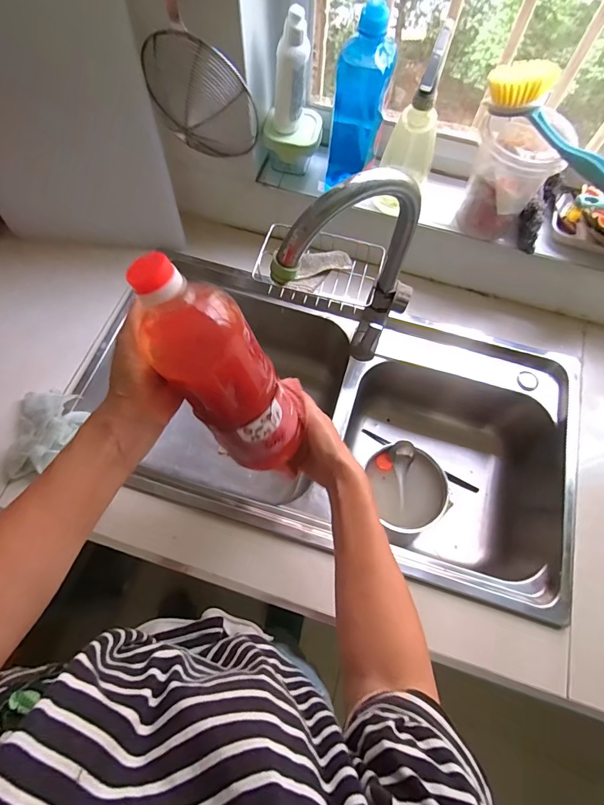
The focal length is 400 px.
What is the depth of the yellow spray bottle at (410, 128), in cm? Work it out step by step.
Edges: (456, 20), (385, 212)
Actual span ≈ 29.9 cm
Span in pixels = √((456 - 385)² + (212 - 20)²) = 205 px
Depth = focal length × actual span / span in pixels = 400 × 29.9 / 205 = 58.3 cm
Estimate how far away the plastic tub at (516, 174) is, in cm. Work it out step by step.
Edges: (526, 119), (491, 241)
Actual span ≈ 18.7 cm
Span in pixels = √((526 - 491)² + (241 - 119)²) = 127 px
Depth = focal length × actual span / span in pixels = 400 × 18.7 / 127 = 58.9 cm
